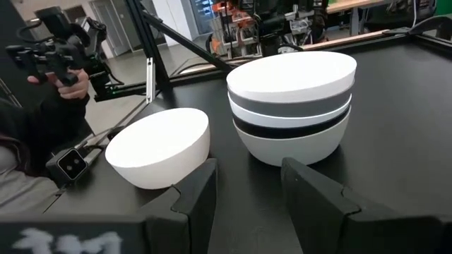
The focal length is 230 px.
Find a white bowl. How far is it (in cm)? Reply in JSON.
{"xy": [157, 150], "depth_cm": 39.8}
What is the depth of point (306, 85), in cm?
23.0
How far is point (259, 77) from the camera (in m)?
0.28
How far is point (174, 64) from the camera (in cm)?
344.2
